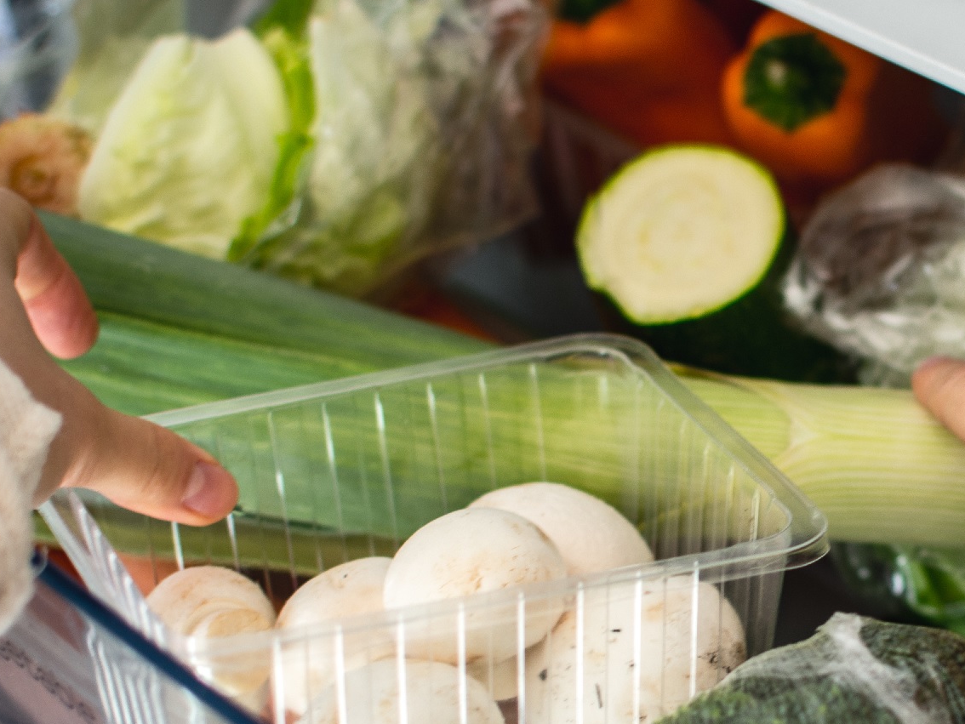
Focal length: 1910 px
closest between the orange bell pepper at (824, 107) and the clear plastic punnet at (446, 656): the clear plastic punnet
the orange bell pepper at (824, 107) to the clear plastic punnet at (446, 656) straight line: 11.0 in
